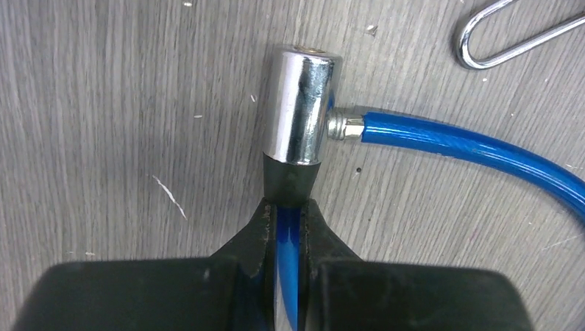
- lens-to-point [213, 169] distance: 144 millimeters.
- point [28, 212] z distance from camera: 150 millimeters.
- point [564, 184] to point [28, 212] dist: 248 millimeters.
